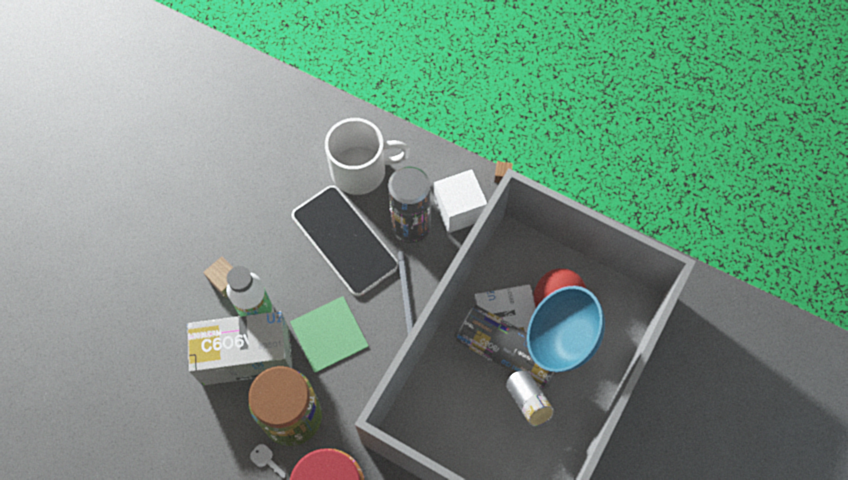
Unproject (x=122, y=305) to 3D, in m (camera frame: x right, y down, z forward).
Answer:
(-0.407, 0.088, 1.226)

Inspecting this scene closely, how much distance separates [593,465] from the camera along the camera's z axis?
3.352 ft

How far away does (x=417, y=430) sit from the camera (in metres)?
1.155

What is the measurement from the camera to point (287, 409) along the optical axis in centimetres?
105.1

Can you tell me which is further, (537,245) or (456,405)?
(537,245)

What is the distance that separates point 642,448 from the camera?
1.148m

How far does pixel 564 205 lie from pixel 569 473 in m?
0.336

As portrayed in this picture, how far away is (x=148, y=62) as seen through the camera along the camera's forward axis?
1.378m

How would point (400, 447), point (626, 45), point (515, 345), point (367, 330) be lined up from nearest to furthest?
point (400, 447), point (515, 345), point (367, 330), point (626, 45)

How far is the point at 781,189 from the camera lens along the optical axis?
226.5 cm

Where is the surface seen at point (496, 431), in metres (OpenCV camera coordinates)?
(0.092, 0.243, 1.154)

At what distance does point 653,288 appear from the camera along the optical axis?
122.3 centimetres

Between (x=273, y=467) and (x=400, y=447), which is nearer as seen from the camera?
(x=400, y=447)

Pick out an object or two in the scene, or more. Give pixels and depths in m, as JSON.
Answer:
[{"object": "bowl", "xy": [566, 329], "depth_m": 1.123}, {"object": "tile", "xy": [329, 334], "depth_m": 1.205}]

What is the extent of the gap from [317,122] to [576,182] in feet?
3.555

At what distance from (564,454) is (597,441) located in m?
0.099

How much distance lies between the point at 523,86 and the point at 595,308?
4.535 ft

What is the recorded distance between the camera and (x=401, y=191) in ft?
3.746
